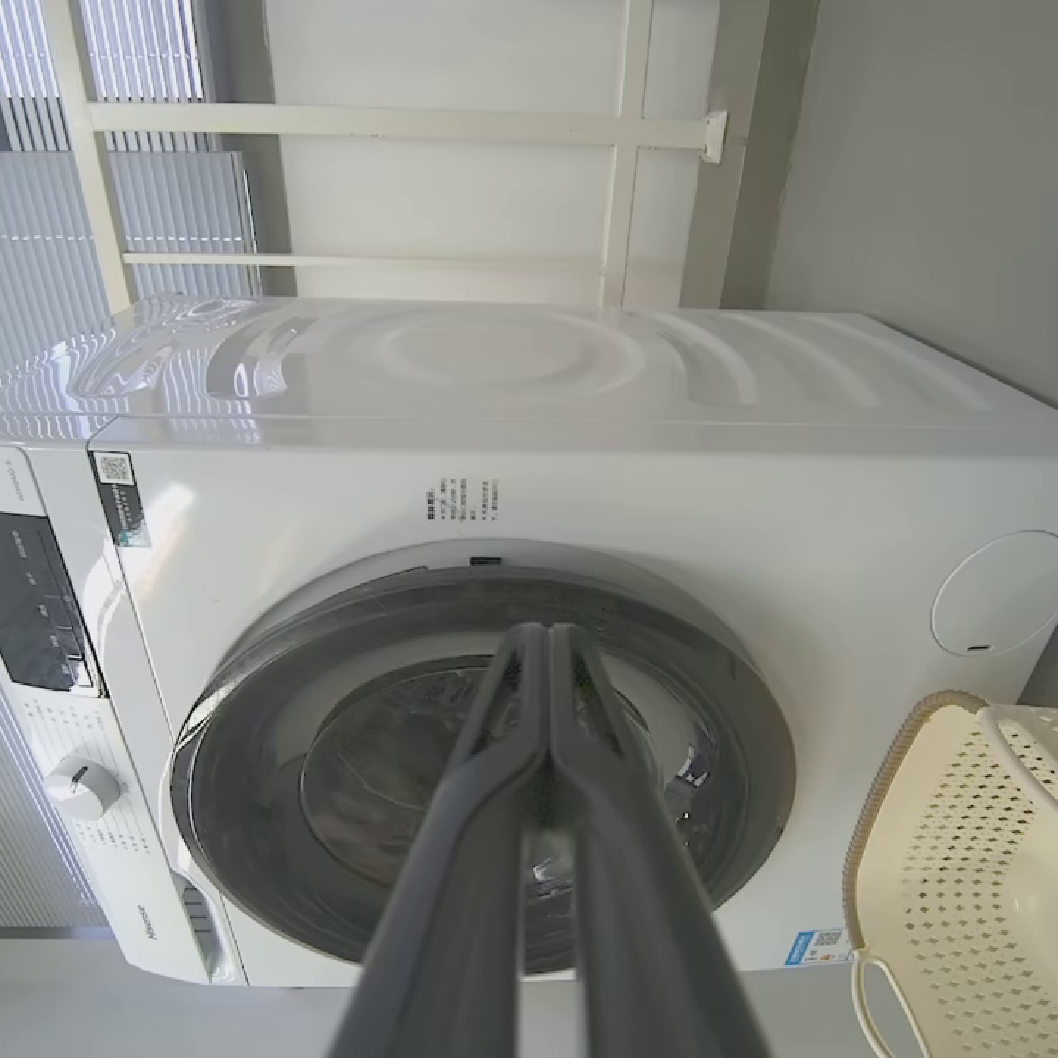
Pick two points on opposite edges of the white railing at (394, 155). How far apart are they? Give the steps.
Real span ≈ 93.5 cm
Endpoints: (74, 155), (720, 155)
Span in the image = 720 − 74 = 646 px
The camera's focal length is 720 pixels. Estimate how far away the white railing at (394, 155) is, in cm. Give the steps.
Distance from the camera = focal length × real span ÷ span in the image = 720 × 93.5 ÷ 646 = 104.2 cm
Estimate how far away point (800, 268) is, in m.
1.013
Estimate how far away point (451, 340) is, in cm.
62.8
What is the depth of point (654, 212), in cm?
119.2
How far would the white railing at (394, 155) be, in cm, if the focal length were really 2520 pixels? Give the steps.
Distance from the camera = focal length × real span ÷ span in the image = 2520 × 93.5 ÷ 646 = 364.7 cm
